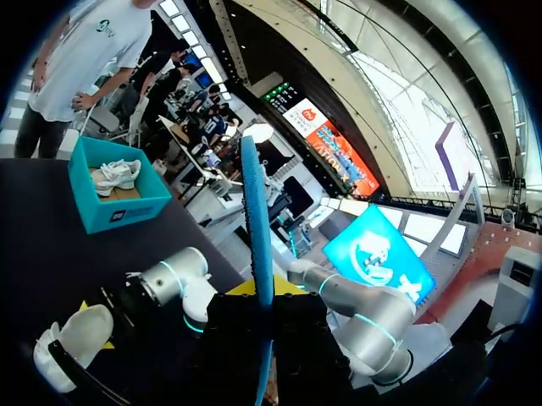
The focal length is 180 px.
(1) Which sits closer to the camera, pixel (397, 97) or pixel (314, 106), in this frame?
(a) pixel (397, 97) (b) pixel (314, 106)
Solution: (a)
(2) Say how far pixel (311, 269) is from pixel (124, 154).
(a) 1.7 feet (b) 2.9 feet (c) 1.0 feet
Solution: (b)
(3) Estimate the camera's range to pixel (177, 102).
(a) 4.5 feet (b) 2.1 feet (c) 1.0 feet (d) 9.4 feet
Solution: (d)
(4) If I'm looking through this camera, how far away is pixel (334, 178)?
(a) 21.0 feet (b) 31.3 feet (c) 69.1 feet (d) 46.5 feet
Solution: (a)
(5) Give me the depth of pixel (129, 195).
(a) 7.3 feet (b) 1.9 feet (c) 14.1 feet (d) 3.7 feet
Solution: (b)
(6) From the camera, how far is pixel (311, 269)?
(a) 1.8 feet (b) 0.9 feet (c) 0.5 feet (d) 0.2 feet
Solution: (a)
(7) What's the depth to pixel (124, 154)?
(a) 1.9 feet (b) 1.2 feet
Solution: (a)
(8) Please compute the straight-line distance between pixel (314, 106) and pixel (397, 97).
(a) 11.2 feet (b) 32.6 feet (c) 6.5 feet (d) 19.1 feet
Solution: (a)
